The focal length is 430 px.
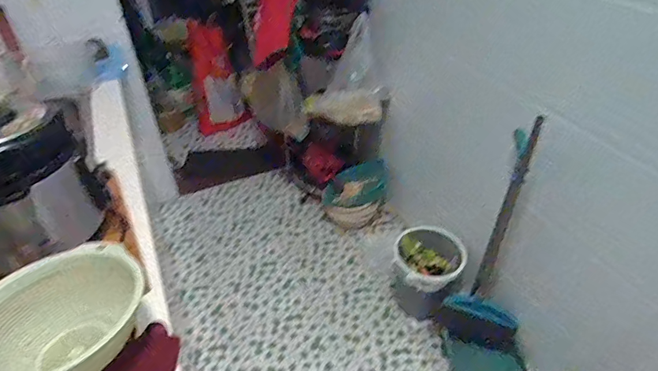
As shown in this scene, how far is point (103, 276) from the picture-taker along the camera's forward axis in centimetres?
73.3

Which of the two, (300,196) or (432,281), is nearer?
(432,281)

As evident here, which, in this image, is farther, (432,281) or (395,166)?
(395,166)

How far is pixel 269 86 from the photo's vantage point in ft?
6.76

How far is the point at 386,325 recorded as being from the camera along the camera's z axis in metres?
1.76

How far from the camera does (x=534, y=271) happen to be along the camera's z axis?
138.7 cm

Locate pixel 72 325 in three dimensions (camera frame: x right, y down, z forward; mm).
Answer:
(-416, 226, 694)

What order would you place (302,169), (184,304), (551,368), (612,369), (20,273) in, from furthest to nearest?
(302,169)
(184,304)
(551,368)
(612,369)
(20,273)

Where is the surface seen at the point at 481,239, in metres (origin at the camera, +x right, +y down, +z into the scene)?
(0.680, 0.241, 1.914)

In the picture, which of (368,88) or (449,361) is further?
(368,88)

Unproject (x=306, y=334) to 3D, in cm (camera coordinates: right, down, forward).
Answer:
(-8.9, 59.8, 172.2)

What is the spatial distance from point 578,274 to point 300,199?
1464 mm

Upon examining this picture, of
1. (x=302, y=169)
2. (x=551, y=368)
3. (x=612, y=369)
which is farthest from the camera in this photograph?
(x=302, y=169)

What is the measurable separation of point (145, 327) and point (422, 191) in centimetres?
150.2

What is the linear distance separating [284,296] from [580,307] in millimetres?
1123

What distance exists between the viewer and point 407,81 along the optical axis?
1.75m

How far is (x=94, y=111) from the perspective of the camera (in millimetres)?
1351

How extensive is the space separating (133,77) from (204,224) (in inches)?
31.77

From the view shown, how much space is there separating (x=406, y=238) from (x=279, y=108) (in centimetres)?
88.3

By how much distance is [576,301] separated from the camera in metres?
1.33

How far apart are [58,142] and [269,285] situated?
4.212 feet

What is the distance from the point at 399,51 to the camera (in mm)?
1710

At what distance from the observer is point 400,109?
1.85 metres
